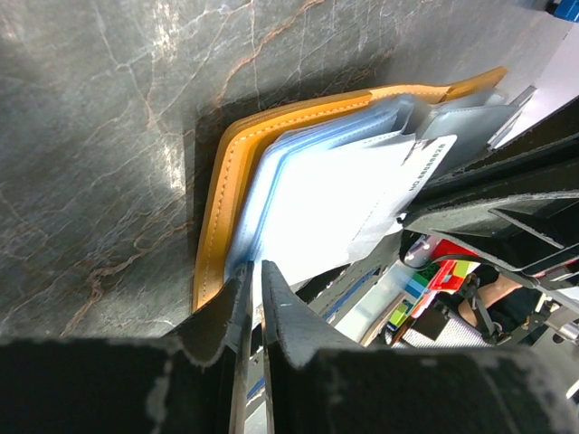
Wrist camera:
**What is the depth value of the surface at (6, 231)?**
0.069 m

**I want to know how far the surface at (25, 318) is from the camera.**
0.083 m

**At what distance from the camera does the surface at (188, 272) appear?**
0.128 m

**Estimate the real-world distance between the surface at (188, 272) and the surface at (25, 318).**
0.052 m

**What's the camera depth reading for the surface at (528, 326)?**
1.169 m

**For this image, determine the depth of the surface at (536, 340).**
1.081 m

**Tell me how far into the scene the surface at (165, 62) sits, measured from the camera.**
0.076 m

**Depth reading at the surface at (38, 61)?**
0.058 m

